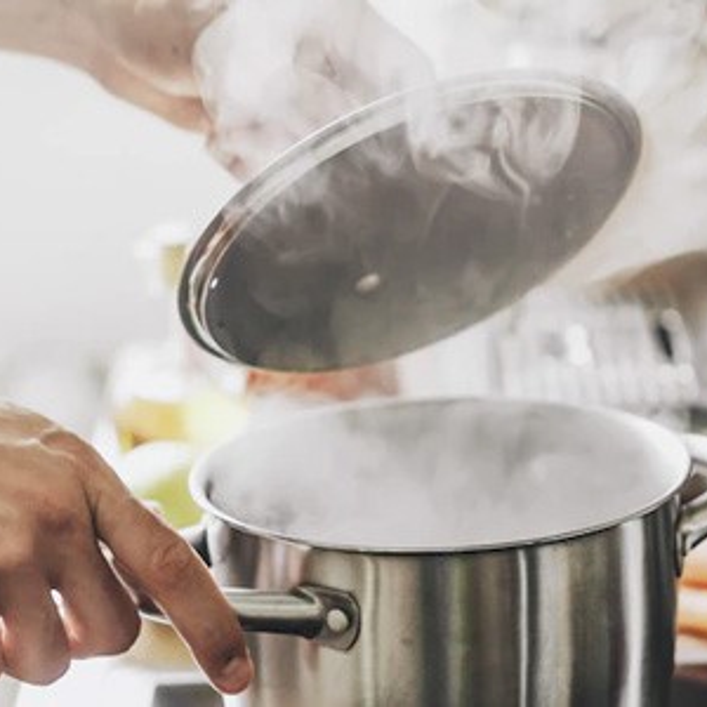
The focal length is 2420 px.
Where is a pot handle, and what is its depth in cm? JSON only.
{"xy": [279, 606], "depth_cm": 90.0}
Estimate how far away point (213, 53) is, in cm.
115.4
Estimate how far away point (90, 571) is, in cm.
90.2
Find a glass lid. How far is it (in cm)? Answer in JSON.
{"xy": [406, 222], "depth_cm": 105.2}
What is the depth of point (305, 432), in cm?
104.3
